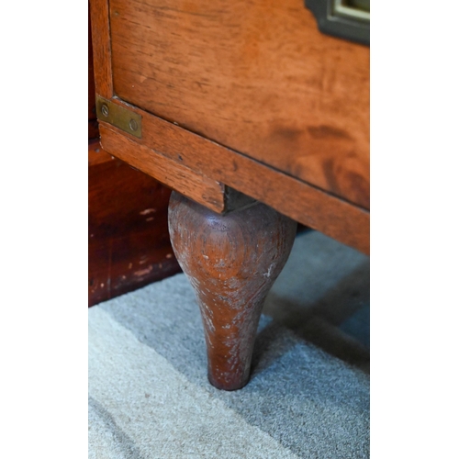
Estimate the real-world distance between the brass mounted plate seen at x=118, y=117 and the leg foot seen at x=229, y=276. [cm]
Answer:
14.1
